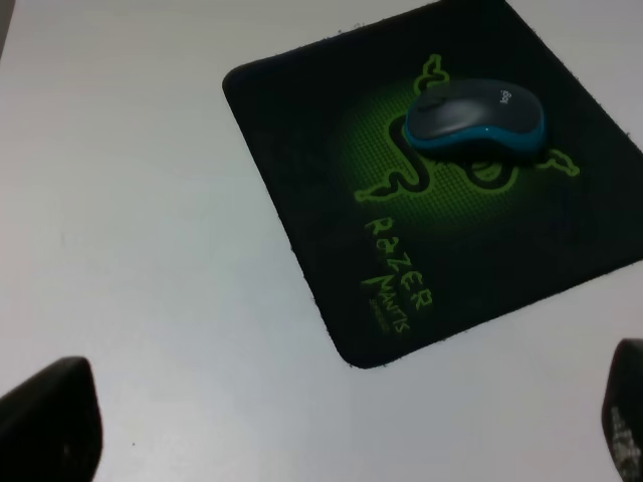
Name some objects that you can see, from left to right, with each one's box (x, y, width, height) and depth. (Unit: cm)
black mouse pad: [224, 0, 419, 368]; 40.4 cm
blue black computer mouse: [405, 79, 141, 81]; 41.6 cm

